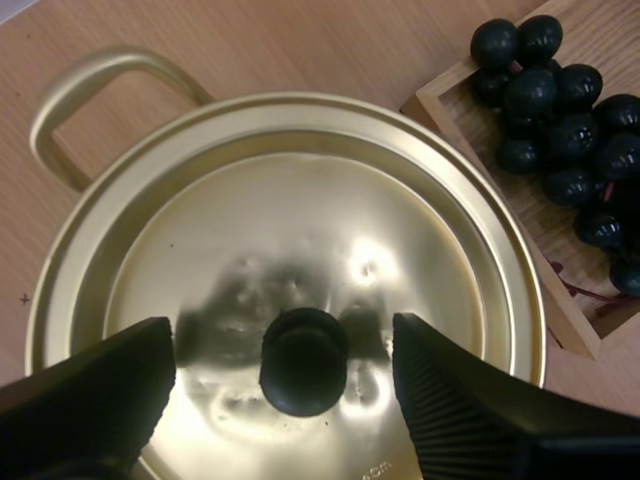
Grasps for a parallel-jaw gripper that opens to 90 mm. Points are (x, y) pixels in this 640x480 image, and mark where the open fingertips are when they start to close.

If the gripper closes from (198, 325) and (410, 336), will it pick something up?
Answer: Yes

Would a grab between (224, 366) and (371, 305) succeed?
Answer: Yes

